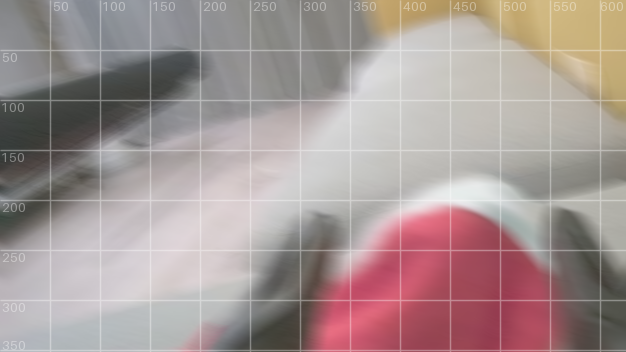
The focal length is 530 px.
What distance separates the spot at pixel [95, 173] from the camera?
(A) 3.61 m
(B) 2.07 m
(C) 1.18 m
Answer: A
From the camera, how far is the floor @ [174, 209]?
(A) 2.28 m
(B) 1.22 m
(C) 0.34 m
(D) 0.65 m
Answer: A
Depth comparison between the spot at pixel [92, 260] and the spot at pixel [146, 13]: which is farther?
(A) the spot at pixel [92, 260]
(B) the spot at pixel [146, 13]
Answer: B
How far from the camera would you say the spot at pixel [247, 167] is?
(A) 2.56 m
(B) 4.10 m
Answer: A
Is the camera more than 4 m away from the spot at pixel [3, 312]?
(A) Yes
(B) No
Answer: B
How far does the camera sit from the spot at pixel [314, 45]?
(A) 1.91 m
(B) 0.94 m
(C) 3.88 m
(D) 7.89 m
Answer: C
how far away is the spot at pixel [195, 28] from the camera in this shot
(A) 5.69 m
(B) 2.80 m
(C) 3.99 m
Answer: C
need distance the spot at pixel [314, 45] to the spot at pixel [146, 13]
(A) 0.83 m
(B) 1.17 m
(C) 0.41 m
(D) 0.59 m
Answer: B
